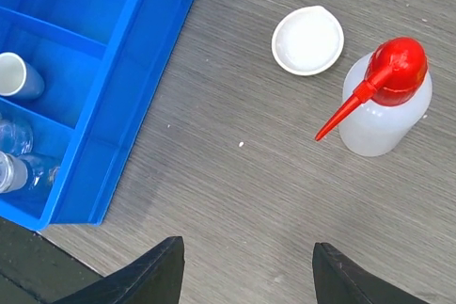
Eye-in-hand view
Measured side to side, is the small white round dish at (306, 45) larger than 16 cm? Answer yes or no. No.
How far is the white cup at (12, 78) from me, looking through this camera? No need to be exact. The camera depth at the white cup at (12, 78) is 38 cm.
